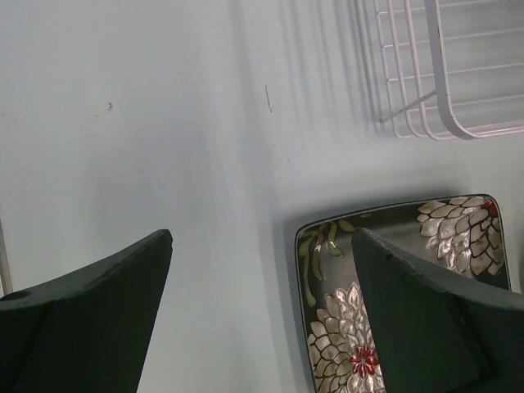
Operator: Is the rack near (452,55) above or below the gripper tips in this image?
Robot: Above
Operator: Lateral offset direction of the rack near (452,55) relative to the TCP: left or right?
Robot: Right
